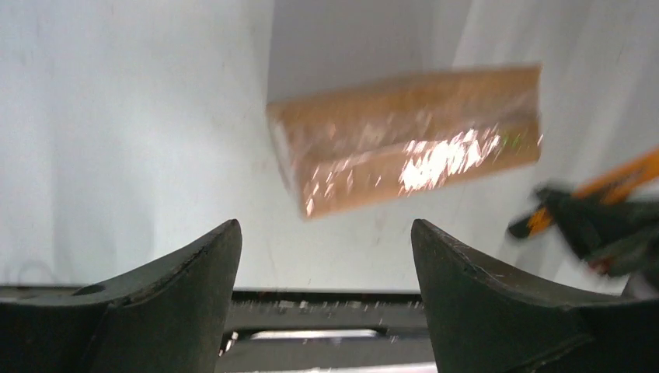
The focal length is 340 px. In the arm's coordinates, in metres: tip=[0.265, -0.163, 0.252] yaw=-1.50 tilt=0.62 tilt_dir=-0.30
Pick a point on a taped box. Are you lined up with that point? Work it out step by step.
Taped box: at (381, 140)
Spot straight below the gripper: (297, 177)
Gap right in the picture ≈ 0.056 m
Gap up in the picture ≈ 0.023 m
Picture right, in the arm's axes = (cos(yaw), sin(yaw)) = (cos(-1.50), sin(-1.50)) = (0.071, -0.997)
Picture up, in the arm's axes = (-sin(yaw), cos(yaw)) = (0.997, 0.071)
Move = gap right × picture right + gap up × picture up = 0.056 × (0.071, -0.997) + 0.023 × (0.997, 0.071) = (0.027, -0.054) m
Goal = tip + move = (0.265, -0.163) + (0.027, -0.054) = (0.292, -0.217) m
Distance to move = √(0.027² + (-0.054)²) = 0.060 m
Lined up (within 0.02 m)? 0.060 ≥ 0.02, so no
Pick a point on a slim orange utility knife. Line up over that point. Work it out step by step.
Slim orange utility knife: at (614, 186)
Spot straight below the gripper: (297, 177)
Gap right in the picture ≈ 0.281 m
Gap up in the picture ≈ -0.027 m
Picture right, in the arm's axes = (cos(yaw), sin(yaw)) = (cos(-1.50), sin(-1.50)) = (0.071, -0.997)
Picture up, in the arm's axes = (-sin(yaw), cos(yaw)) = (0.997, 0.071)
Move = gap right × picture right + gap up × picture up = 0.281 × (0.071, -0.997) + (-0.027) × (0.997, 0.071) = (-0.007, -0.282) m
Goal = tip + move = (0.265, -0.163) + (-0.007, -0.282) = (0.258, -0.445) m
Distance to move = √((-0.007)² + (-0.282)²) = 0.282 m
Lined up already (within 0.02 m)? 0.282 ≥ 0.02, so no
